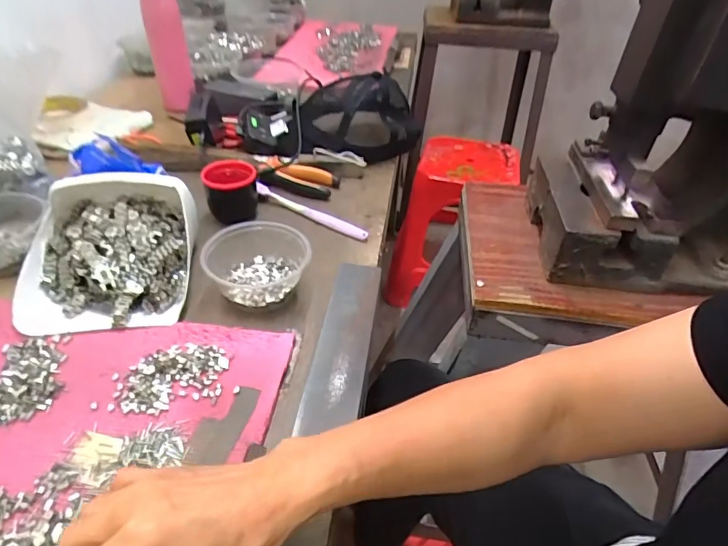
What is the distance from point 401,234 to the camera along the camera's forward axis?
1550mm

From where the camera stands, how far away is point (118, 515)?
0.814ft

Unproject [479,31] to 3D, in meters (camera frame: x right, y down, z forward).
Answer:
(0.351, -0.734, 1.429)

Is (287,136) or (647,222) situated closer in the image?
(647,222)

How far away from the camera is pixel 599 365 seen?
316 mm

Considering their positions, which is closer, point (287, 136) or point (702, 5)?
point (702, 5)

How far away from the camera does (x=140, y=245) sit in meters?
0.471

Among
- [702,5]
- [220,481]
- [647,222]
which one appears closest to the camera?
[220,481]

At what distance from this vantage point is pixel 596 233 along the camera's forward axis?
54.7 centimetres

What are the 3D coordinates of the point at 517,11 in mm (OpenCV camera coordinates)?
(471, -805, 1447)

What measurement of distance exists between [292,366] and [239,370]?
47 millimetres

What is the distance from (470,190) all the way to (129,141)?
0.546 m

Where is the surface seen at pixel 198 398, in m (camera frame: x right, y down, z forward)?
(-0.136, 0.103, 0.386)

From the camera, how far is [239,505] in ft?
0.845

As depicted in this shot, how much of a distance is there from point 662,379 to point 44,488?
0.408 metres

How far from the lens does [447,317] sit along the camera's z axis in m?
0.972

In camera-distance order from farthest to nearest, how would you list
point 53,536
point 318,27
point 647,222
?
point 318,27
point 647,222
point 53,536

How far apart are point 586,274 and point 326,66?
77.0 cm

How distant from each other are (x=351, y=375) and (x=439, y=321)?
592 mm

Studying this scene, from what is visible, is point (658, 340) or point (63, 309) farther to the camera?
point (63, 309)

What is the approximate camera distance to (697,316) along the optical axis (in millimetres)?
283

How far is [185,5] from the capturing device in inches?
46.41

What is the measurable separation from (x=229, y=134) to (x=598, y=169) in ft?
1.862
